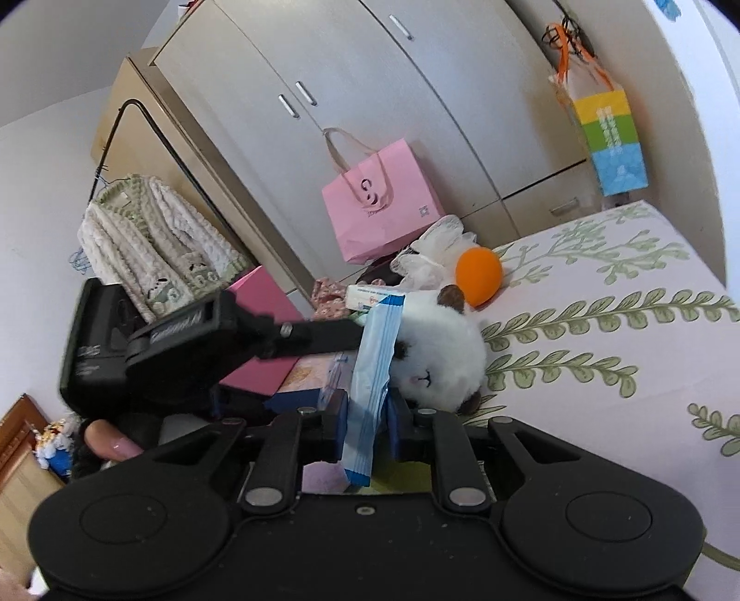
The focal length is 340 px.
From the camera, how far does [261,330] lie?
14.9cm

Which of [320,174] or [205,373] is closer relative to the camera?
[205,373]

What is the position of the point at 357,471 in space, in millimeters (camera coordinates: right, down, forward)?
(-3, 59, 126)

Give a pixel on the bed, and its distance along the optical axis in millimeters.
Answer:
(601,370), 149 millimeters

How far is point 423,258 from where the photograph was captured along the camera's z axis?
317 millimetres

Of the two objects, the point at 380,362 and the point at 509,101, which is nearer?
the point at 380,362

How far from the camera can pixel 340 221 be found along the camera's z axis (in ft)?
3.272

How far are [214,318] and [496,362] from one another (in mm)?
168

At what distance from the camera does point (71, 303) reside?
1.251m

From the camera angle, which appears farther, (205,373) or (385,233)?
(385,233)

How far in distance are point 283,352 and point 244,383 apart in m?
0.206

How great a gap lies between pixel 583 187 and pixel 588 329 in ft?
3.094

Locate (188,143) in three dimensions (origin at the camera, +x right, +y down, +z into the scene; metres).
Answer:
(-0.743, -0.743, 1.168)

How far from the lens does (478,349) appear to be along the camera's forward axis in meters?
0.191

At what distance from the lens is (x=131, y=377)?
13.8 cm

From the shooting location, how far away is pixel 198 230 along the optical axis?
4.031 ft

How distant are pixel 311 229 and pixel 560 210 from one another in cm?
82.9

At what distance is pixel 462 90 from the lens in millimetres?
788
